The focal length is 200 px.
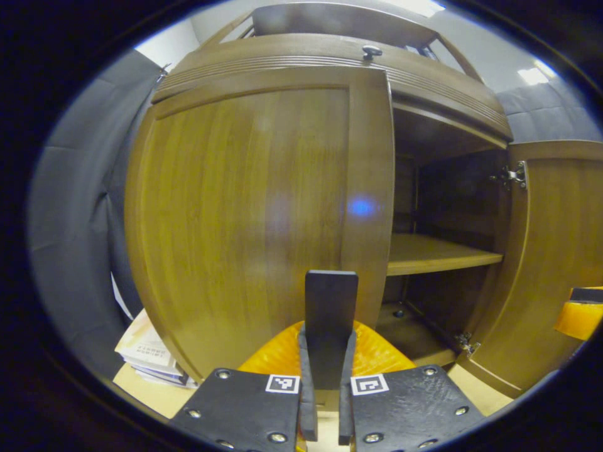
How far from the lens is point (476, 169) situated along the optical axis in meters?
0.283

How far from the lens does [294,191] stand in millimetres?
167

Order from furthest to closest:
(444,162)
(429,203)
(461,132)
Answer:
(429,203)
(444,162)
(461,132)

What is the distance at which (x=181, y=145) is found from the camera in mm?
177

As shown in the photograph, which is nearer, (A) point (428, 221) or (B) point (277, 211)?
(B) point (277, 211)

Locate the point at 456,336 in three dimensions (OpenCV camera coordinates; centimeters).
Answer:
(34.6, 29.2, 28.7)

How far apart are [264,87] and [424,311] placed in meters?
0.668

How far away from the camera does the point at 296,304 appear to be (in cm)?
17.6

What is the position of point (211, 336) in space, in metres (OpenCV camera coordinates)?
(-0.119, 0.155, 0.199)

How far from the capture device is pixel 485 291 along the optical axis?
0.795ft

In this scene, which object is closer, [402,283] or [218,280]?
[218,280]

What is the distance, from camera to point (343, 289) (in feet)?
0.388

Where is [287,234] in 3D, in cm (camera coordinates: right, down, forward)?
(-1.2, 0.8, 17.2)

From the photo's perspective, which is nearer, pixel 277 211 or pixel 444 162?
pixel 277 211

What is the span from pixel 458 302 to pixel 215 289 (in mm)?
477

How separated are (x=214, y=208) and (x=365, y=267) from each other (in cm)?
14.9

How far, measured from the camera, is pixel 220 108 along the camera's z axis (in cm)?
16.9

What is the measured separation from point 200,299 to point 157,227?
104mm

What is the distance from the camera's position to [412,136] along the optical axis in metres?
0.307

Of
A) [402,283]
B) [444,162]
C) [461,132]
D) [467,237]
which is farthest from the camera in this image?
[402,283]

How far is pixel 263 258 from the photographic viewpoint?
0.582ft

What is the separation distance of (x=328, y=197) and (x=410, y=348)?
18.82 inches

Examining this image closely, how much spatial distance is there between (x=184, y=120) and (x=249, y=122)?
0.093 metres
